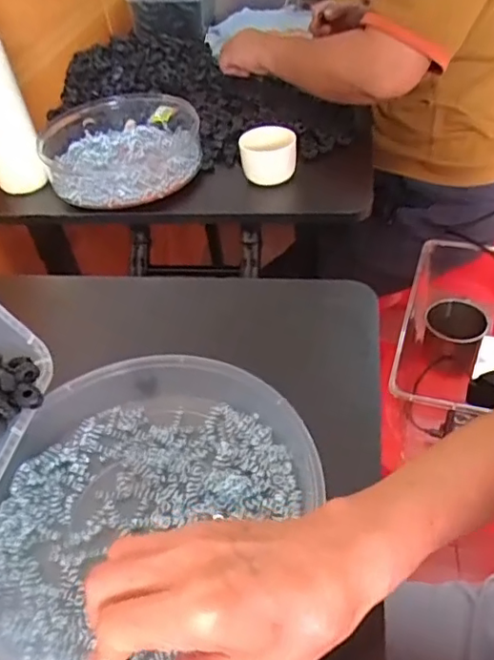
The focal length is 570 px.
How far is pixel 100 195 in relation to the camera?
2.242 ft

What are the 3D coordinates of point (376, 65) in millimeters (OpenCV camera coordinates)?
(169, -346, 742)

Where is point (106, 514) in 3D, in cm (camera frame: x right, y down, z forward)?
(-9.6, 12.6, 39.6)

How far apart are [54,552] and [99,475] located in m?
0.060

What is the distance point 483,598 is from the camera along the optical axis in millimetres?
498

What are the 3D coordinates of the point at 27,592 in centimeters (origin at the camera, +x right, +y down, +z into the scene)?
(-13.7, 16.4, 36.2)

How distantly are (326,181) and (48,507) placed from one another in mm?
502

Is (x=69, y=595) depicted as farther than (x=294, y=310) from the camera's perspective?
No

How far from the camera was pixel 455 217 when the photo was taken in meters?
0.927

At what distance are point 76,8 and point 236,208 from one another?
66.0 cm

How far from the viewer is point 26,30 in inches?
41.95

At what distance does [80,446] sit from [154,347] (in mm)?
128

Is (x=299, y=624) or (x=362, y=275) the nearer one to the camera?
(x=299, y=624)

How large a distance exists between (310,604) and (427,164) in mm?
788

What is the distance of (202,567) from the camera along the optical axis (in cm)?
23.9

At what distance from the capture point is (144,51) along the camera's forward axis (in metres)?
0.943

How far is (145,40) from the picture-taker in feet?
3.118

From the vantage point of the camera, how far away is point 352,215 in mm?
650

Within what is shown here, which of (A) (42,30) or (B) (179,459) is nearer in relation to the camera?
(B) (179,459)

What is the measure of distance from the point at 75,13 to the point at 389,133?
2.067ft

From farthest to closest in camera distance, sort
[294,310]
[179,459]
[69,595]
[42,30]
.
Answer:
1. [42,30]
2. [294,310]
3. [179,459]
4. [69,595]

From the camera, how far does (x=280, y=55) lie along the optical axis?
828 mm

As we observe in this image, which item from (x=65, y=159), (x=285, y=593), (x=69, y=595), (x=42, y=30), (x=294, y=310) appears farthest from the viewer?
(x=42, y=30)
